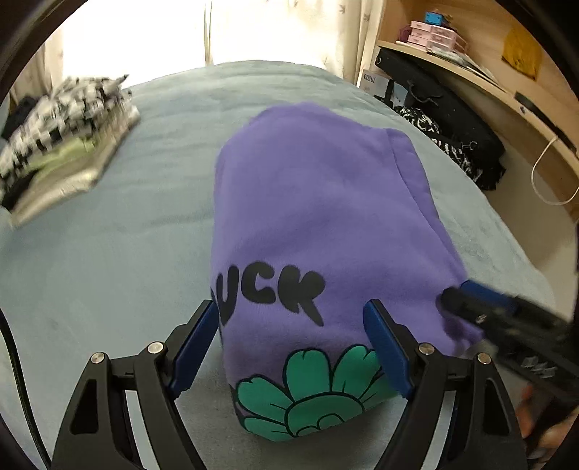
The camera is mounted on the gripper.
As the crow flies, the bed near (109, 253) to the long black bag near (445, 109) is 106.0 centimetres.
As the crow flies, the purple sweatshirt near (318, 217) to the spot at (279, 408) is 11.5 centimetres.
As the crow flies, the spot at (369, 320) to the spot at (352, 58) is 134.7 centimetres.
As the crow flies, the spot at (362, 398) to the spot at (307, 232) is 10.3 centimetres.
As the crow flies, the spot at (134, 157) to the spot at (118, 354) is 32.8 centimetres.
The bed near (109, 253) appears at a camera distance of 19.0 centimetres.
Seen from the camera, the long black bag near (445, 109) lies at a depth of 58.7 centimetres.
